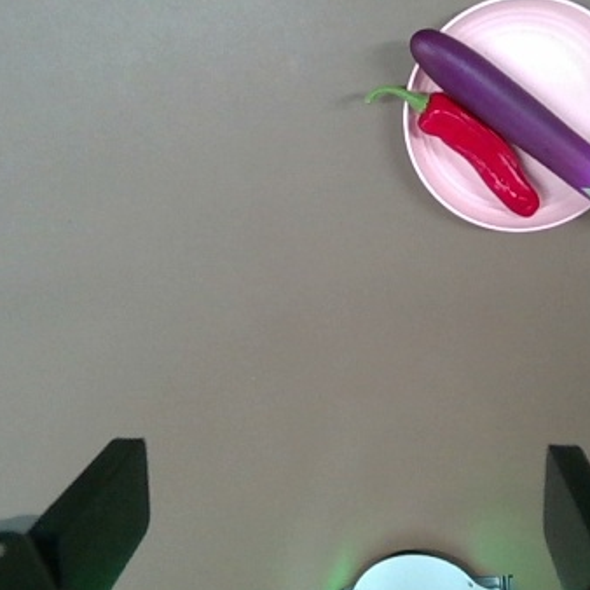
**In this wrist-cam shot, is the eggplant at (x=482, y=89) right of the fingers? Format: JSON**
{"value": true}

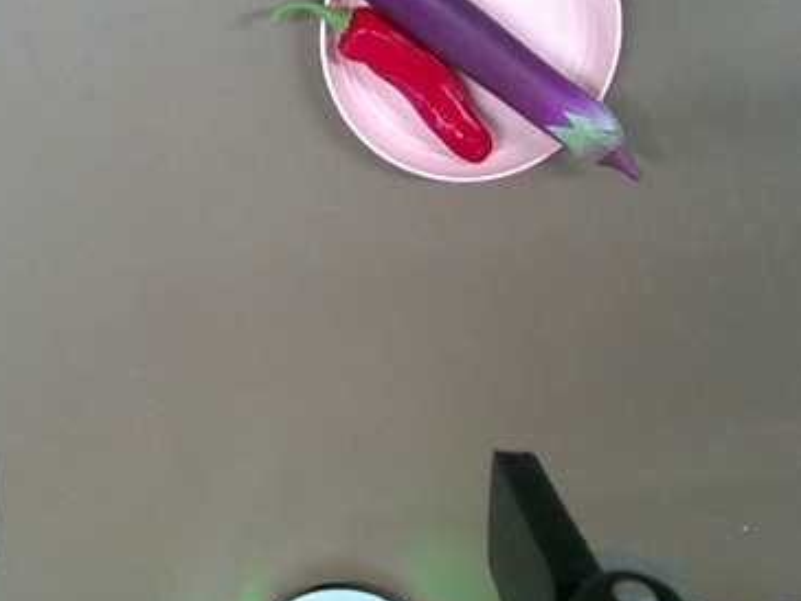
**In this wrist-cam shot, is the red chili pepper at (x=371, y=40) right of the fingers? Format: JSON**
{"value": true}

